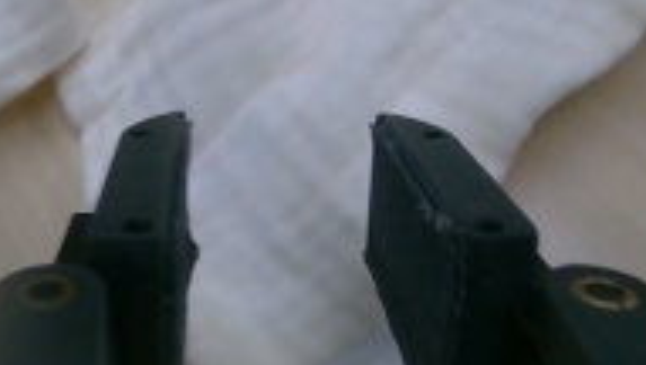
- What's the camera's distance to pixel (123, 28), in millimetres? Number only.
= 167
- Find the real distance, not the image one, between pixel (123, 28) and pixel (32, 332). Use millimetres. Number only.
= 118
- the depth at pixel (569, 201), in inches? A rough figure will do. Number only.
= 6
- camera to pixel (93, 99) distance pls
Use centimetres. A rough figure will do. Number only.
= 16
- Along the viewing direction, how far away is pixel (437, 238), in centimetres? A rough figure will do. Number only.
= 8
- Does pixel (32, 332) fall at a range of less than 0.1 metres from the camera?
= Yes.
